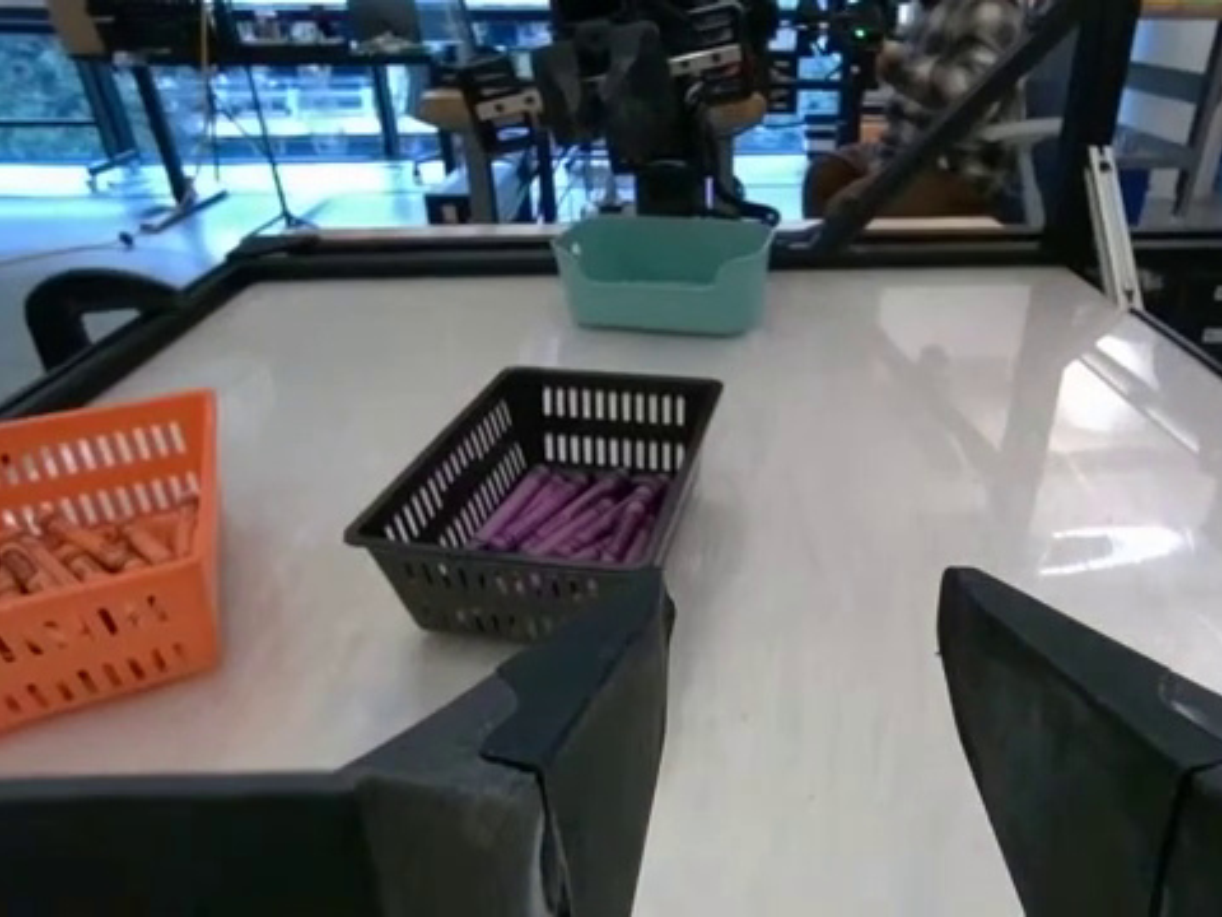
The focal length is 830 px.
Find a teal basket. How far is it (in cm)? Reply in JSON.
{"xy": [701, 296], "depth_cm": 59.8}
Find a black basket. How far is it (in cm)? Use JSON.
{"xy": [563, 419], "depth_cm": 43.2}
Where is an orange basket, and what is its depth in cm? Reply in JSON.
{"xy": [16, 661], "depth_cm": 28.4}
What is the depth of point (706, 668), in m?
0.326
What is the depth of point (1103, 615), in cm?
35.4
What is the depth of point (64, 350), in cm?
59.8
